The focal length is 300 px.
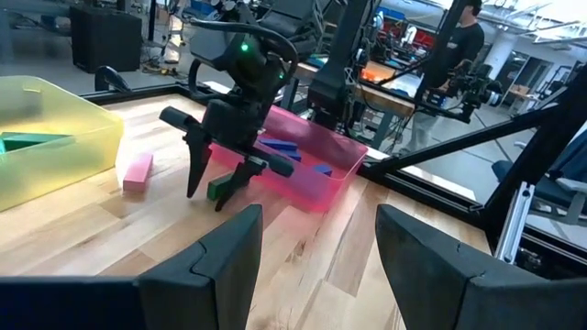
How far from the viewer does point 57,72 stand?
2.77 m

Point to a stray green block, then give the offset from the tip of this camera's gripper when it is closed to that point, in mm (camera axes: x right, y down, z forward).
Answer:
(218, 189), offset (-115, 10, 294)

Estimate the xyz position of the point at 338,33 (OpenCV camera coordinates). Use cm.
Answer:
(7.7, -23.9, 52.6)

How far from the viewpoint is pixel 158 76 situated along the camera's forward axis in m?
3.60

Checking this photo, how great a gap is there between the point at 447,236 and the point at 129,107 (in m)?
0.64

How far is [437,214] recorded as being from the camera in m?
0.56

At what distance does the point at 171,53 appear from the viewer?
13.610 feet

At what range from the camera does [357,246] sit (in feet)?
1.34

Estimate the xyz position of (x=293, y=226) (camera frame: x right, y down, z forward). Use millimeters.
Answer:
(-2, 81, 407)

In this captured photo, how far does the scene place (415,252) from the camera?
78mm

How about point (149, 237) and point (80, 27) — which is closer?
point (149, 237)

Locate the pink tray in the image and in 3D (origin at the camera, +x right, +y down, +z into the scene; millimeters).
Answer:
[315,179], at (29, 16, 425)

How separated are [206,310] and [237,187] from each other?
339 millimetres

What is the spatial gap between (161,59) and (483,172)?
13.676 ft

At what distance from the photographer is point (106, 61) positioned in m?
3.15

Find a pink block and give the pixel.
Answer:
(138, 171)

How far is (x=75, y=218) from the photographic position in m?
0.32

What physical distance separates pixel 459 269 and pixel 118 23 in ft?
12.78

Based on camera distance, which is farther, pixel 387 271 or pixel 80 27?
pixel 80 27

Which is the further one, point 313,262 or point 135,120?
point 135,120
